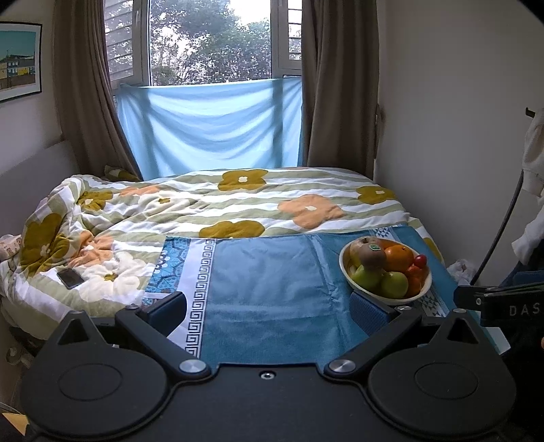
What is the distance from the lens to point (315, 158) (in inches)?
65.92

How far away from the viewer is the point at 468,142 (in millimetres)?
777

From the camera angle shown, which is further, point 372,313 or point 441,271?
point 441,271

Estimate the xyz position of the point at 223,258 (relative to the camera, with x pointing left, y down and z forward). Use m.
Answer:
(0.097, 0.050, 0.552)

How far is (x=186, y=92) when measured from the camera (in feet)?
4.82

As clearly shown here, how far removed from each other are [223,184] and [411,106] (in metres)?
1.16

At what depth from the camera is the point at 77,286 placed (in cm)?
69.7

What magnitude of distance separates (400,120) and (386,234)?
3.370 feet

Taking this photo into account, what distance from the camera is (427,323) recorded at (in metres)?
0.08

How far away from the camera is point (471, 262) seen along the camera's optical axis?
0.84m

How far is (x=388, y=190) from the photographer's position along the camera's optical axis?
1271 mm

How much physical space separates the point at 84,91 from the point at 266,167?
1485 mm

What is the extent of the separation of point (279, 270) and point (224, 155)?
1.43 meters

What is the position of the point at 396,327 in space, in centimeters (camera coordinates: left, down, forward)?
(-4.7, 3.4, 8.1)

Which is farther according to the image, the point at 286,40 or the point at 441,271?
the point at 286,40

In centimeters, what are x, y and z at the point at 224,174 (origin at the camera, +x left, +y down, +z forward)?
(25.5, -36.8, 146.1)

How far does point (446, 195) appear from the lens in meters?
0.99

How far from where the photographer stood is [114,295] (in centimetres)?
67.9

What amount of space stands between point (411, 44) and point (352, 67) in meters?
0.47

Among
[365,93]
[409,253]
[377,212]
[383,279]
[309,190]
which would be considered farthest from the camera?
[365,93]

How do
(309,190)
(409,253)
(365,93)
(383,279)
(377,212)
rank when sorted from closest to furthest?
(383,279), (409,253), (377,212), (309,190), (365,93)

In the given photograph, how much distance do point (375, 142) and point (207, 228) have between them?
1.26 meters

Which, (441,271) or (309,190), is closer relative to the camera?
(441,271)
